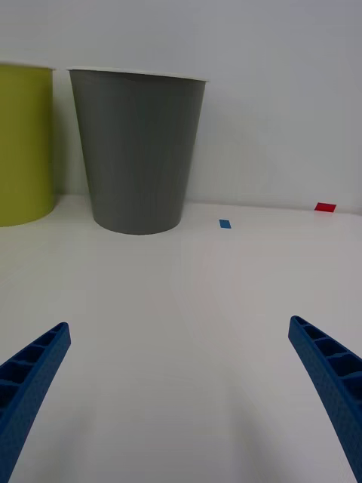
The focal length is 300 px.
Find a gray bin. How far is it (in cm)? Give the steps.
Pixel: (139, 151)
Edges: (122, 232), (137, 73)
Size in pixels = sqrt((137 - 122)**2 + (232 - 73)**2) = 160 px
True size ~ 22.5 cm
Distance from the camera = focal length * true size / size in pixels = 300 * 22.5 / 160 = 42.2 cm
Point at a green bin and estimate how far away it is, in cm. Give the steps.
Pixel: (24, 143)
Edges: (27, 66), (27, 223)
Size in pixels = 223 - 66 = 157 px
True size ~ 22.7 cm
Distance from the camera = focal length * true size / size in pixels = 300 * 22.7 / 157 = 43.4 cm
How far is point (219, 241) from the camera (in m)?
0.48
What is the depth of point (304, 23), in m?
0.48
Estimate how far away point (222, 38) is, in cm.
49.2
